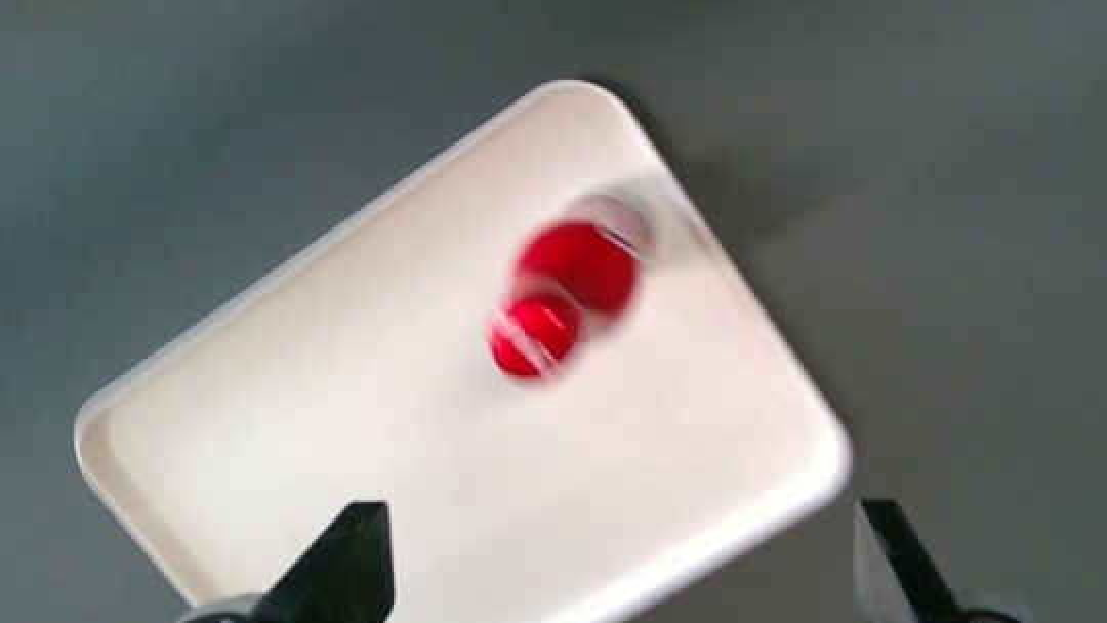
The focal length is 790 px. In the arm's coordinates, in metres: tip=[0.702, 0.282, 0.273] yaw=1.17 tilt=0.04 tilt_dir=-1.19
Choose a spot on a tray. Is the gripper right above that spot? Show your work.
Tray: pixel (308, 427)
Spot straight below the gripper: (665, 263)
Error right in the picture: about -0.204 m
Error up in the picture: about -0.090 m
Picture right, in the arm's axes = (cos(yaw), sin(yaw)) = (cos(1.17), sin(1.17)) = (0.390, 0.921)
Picture up, in the arm's axes = (-sin(yaw), cos(yaw)) = (-0.921, 0.390)
Move = error right * picture right + error up * picture up = -0.204 * (0.390, 0.921) + (-0.090) * (-0.921, 0.390) = (0.003, -0.223) m
Goal = tip + move = (0.702, 0.282) + (0.003, -0.223) = (0.705, 0.059) m
Distance to move = sqrt(0.003^2 + (-0.223)^2) = 0.223 m
Lined up (within 0.02 m)? 0.223 >= 0.02, so no
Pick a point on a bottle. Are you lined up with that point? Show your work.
Bottle: pixel (558, 296)
Spot straight below the gripper: (665, 263)
Error right in the picture: about -0.038 m
Error up in the picture: about 0.009 m, after correcting for the viewing angle (in raw pixels, the point is below the landing spot)
Picture right, in the arm's axes = (cos(yaw), sin(yaw)) = (cos(1.17), sin(1.17)) = (0.390, 0.921)
Picture up, in the arm's axes = (-sin(yaw), cos(yaw)) = (-0.921, 0.390)
Move = error right * picture right + error up * picture up = -0.038 * (0.390, 0.921) + 0.009 * (-0.921, 0.390) = (-0.023, -0.031) m
Goal = tip + move = (0.702, 0.282) + (-0.023, -0.031) = (0.679, 0.251) m
Distance to move = sqrt((-0.023)^2 + (-0.031)^2) = 0.039 m
Lined up (within 0.02 m)? 0.039 >= 0.02, so no
